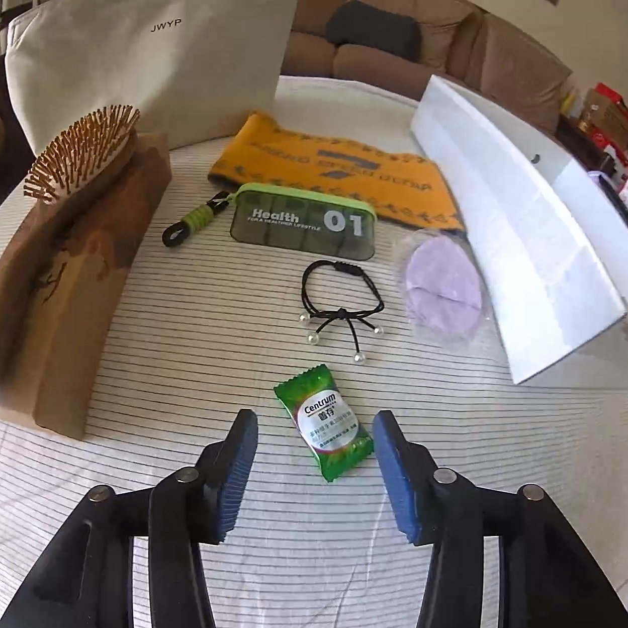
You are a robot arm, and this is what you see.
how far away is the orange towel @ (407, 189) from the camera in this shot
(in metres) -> It's roughly 0.266 m from the lens.
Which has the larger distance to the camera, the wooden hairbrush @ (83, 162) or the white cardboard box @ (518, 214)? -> Probably the white cardboard box.
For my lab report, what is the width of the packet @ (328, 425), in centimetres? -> Maybe 2.8 cm.
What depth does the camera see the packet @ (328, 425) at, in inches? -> Roughly 5.8 in.
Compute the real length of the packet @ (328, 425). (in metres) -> Somewhere around 0.056 m.
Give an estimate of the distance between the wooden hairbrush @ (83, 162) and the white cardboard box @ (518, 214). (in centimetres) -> I get 28.9 cm.
